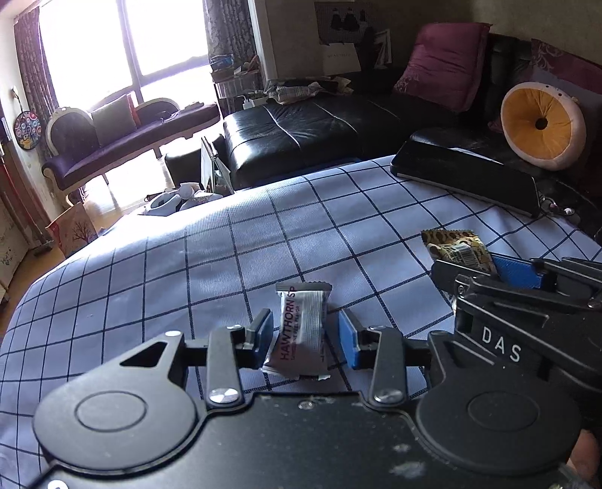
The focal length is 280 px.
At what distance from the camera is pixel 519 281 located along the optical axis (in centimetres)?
13.5

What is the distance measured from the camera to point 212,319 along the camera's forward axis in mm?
175

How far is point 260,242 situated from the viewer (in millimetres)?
223

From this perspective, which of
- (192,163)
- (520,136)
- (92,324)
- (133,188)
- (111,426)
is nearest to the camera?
(111,426)

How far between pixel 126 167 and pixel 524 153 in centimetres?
302.7

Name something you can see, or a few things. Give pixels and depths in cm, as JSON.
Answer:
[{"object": "silver sachet", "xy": [298, 333], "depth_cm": 14.6}, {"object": "checked cloth", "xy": [226, 263], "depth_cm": 21.0}]

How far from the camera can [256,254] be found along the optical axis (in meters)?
0.21

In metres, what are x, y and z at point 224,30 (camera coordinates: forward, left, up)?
(1.719, 0.691, 1.767)

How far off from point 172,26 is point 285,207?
269.4 centimetres

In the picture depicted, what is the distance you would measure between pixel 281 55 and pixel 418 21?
1.07 meters

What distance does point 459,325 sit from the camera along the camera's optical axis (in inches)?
4.39

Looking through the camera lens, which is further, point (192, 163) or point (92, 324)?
point (192, 163)

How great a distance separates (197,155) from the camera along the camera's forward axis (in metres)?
1.41

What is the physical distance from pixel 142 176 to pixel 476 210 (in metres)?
2.69

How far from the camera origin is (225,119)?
5.557 feet

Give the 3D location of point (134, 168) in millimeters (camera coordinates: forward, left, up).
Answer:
(2310, 1718, 769)

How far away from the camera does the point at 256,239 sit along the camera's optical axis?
225mm

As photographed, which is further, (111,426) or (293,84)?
(293,84)
